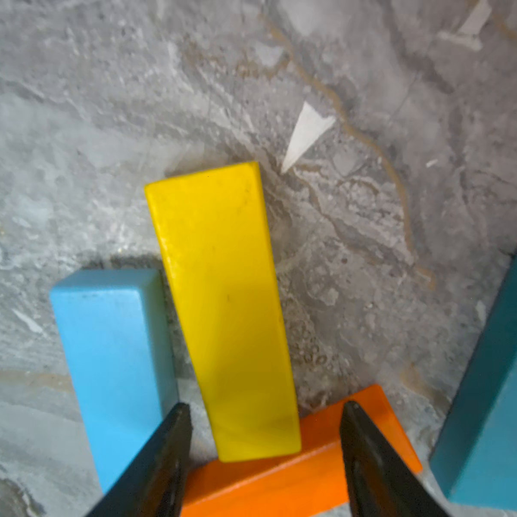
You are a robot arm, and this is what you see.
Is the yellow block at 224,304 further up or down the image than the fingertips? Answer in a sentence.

The yellow block at 224,304 is further up in the image.

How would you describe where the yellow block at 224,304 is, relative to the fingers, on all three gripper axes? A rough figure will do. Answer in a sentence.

13 millimeters to the left, 39 millimeters up and 5 millimeters forward to get there.

